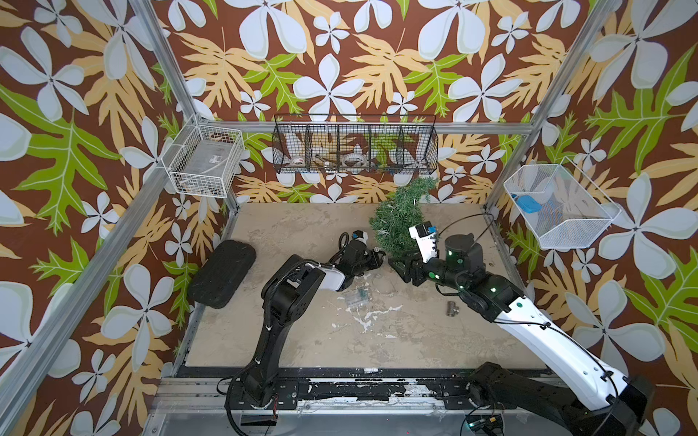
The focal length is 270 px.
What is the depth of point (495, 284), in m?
0.524
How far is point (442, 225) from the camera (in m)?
1.171
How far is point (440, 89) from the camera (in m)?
0.864
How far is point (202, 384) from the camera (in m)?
0.788
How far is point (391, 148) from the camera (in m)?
0.998
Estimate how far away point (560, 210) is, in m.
0.843
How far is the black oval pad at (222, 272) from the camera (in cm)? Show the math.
Actual span ≈ 24.9 cm
Edges: (202, 303), (241, 241)
Apparent span = √((241 - 202)² + (303 - 241)²) = 73 px
Depth = focal length · actual span / apparent span = 270 · 24.9 / 73 = 92.1 cm
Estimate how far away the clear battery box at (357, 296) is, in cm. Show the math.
Actual span ≈ 9.4 cm
Edges: (344, 300), (370, 293)
Apparent span = √((370 - 344)² + (300 - 293)²) = 27 px
Depth = focal length · actual span / apparent span = 270 · 9.4 / 27 = 94.0 cm
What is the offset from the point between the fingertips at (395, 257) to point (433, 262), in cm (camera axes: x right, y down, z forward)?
7.0, 0.4, -10.0
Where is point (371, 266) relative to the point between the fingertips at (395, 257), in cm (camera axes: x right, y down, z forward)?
-4.8, 5.0, 20.1
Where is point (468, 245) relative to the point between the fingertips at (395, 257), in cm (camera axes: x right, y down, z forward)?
11.2, -4.0, -18.8
